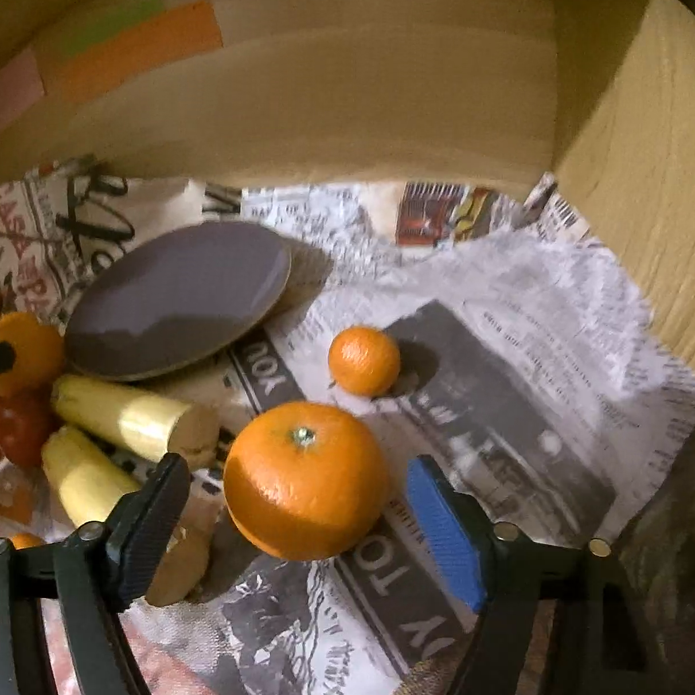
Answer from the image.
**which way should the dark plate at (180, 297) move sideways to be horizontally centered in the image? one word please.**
Right.

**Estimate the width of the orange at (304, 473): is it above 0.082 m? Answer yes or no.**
No.

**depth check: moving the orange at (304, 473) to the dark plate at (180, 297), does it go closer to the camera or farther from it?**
Farther.

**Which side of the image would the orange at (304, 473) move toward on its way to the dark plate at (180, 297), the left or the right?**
Left.

